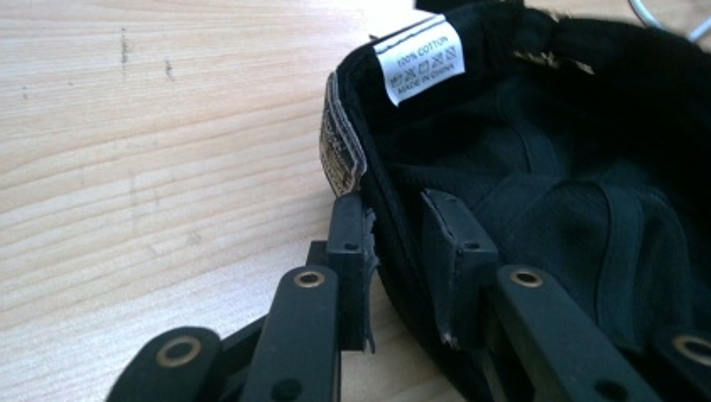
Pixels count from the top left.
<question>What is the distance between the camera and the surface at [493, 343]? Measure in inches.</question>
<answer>Approximately 2.8 inches.</answer>
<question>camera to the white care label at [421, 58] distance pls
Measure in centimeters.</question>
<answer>Somewhere near 12.9 centimeters.</answer>
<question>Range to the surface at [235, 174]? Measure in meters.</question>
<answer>The camera is 0.163 meters from the surface at [235, 174].</answer>
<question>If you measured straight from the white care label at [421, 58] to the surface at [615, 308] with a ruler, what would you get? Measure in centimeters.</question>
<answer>About 11.1 centimeters.</answer>
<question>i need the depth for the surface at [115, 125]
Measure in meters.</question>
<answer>The surface at [115, 125] sits about 0.170 meters away.</answer>
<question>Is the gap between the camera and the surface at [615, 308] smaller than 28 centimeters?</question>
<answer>yes</answer>
